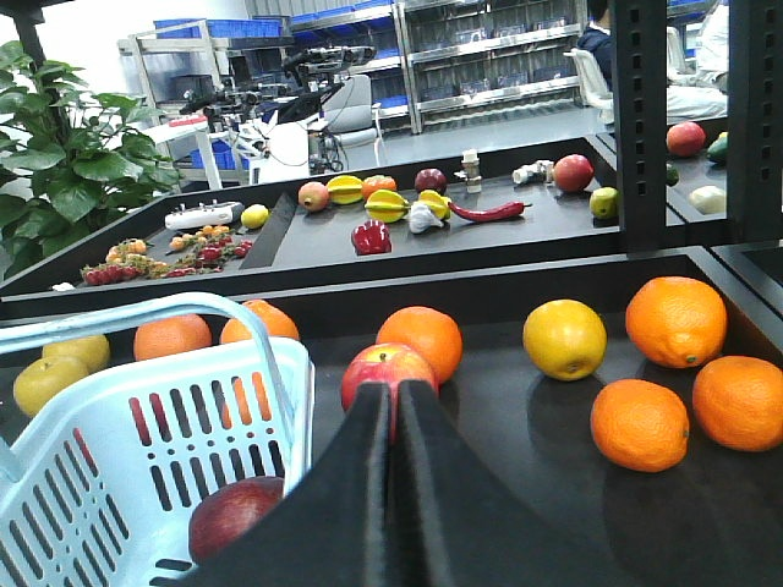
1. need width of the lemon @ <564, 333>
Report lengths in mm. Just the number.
84
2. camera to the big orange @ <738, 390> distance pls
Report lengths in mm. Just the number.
475
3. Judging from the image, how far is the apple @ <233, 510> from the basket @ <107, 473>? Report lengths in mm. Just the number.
120
